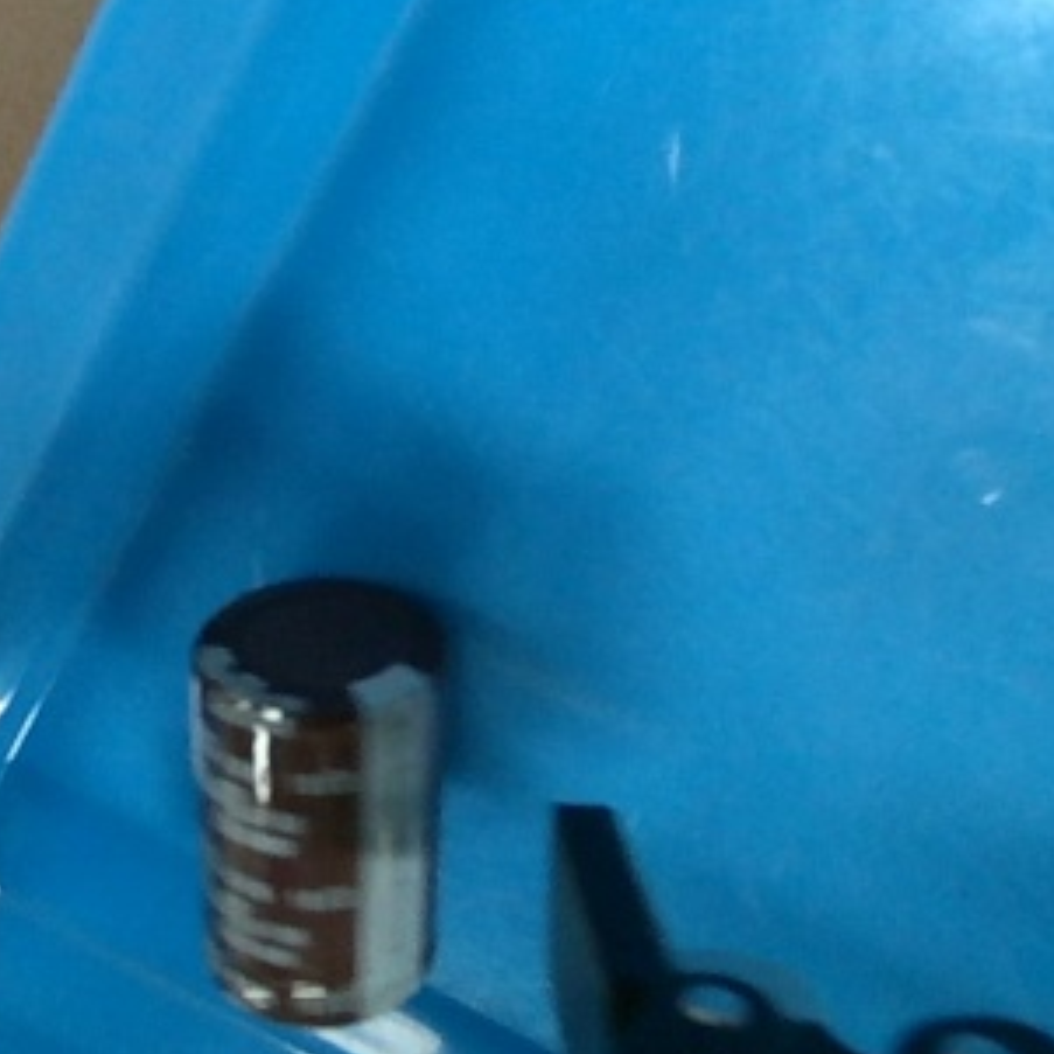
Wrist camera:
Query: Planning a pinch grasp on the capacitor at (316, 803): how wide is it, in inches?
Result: 1.0 in
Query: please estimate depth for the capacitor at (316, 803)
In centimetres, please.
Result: 14.3 cm
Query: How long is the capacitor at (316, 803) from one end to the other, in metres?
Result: 0.051 m
